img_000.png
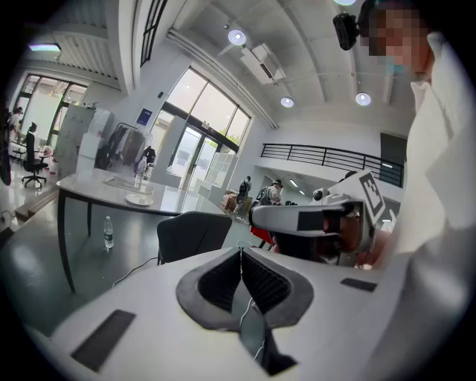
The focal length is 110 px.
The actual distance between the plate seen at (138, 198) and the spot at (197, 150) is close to 3.83 m.
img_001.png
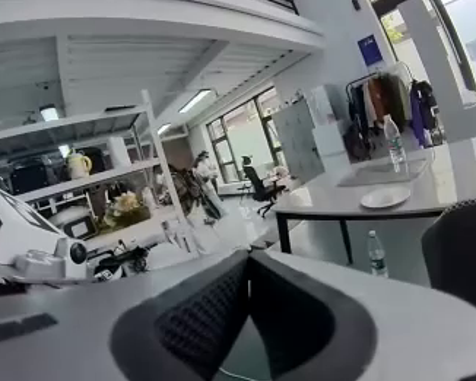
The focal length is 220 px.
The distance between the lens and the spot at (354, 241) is 1.74 m.
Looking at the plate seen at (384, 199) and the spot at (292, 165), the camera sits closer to the plate seen at (384, 199).
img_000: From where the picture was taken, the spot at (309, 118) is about 4.15 m away.
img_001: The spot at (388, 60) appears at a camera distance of 2.55 m.
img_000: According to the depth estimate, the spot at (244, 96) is 3.97 m from the camera.
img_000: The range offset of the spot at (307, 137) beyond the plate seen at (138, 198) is 3.63 m.
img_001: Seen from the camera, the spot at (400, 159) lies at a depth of 0.87 m.
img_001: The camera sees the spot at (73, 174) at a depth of 1.27 m.
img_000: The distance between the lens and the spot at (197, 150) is 3.87 m.
